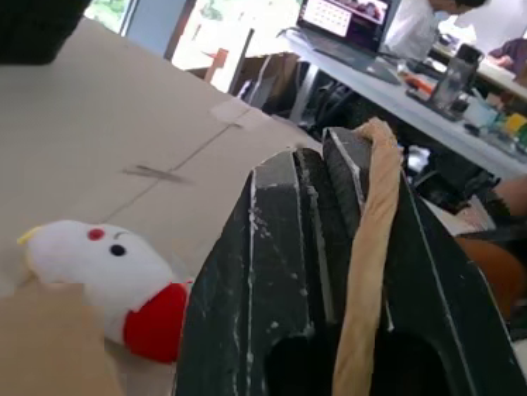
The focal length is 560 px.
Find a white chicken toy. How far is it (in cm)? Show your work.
Location: (128, 283)
Edge pixels: (93, 304), (146, 242)
Size in pixels = sqrt((146 - 93)^2 + (304 - 242)^2) = 82 px
True size ≈ 4.2 cm
Depth = focal length * true size / size in pixels = 560 * 4.2 / 82 = 28.7 cm
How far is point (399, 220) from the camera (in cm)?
6.8
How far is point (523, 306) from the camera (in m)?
0.204
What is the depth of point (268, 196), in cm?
7.4
